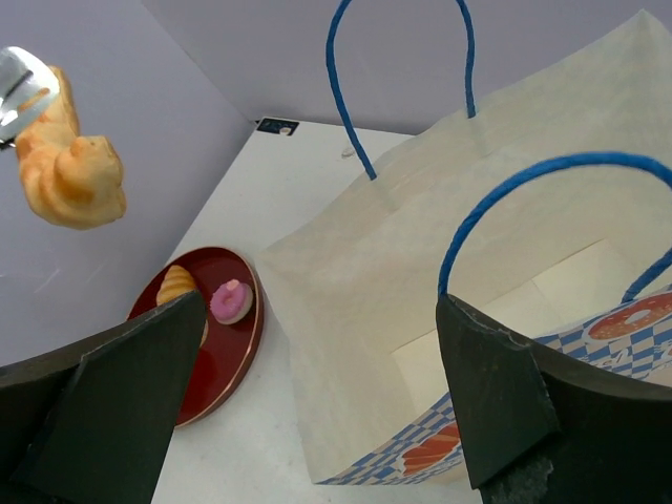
Input: Give the distance from the end effector fingertips to the slotted tong blade.
Output: around 9.2 inches
Input: Would the bag at pixel (549,261) remain out ahead of the end effector after it moves 3 inches forward?
Output: yep
Input: distance from fingertips to the croissant at pixel (70,173)?
Output: around 5.8 inches
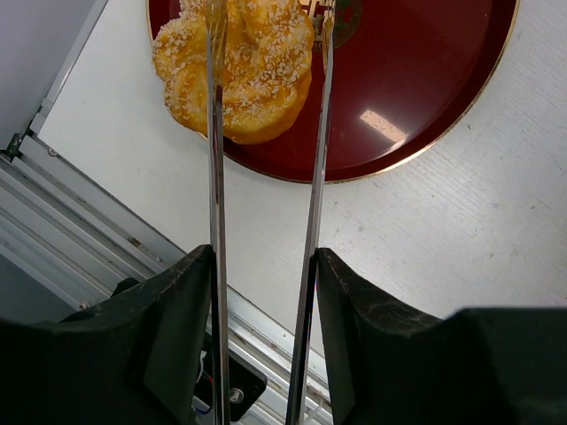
Input: Give the distance from the end effector fingertips to the plate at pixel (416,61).
Output: around 9.6 inches
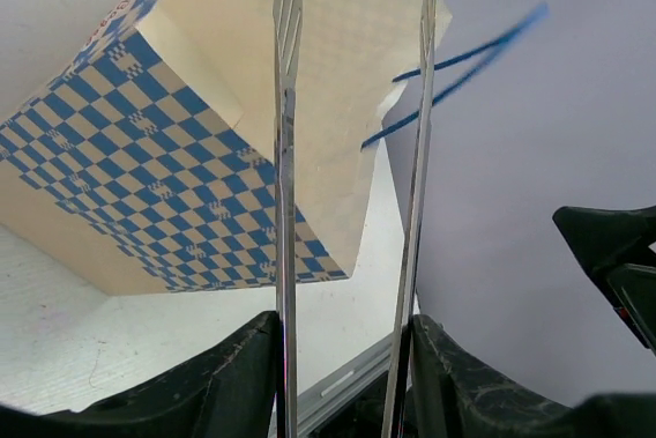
Input: Give the distance from the end effector fingertips to the bag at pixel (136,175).
Output: around 6.0 inches
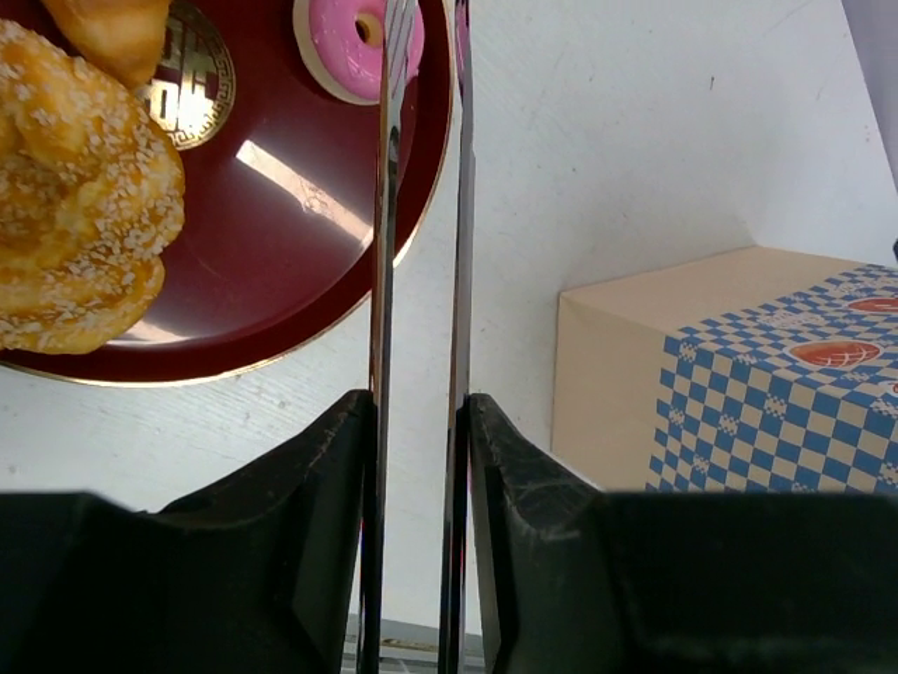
Input: Give the distance from the end effector fingertips to the croissant at pixel (117,34).
Output: around 7.9 inches
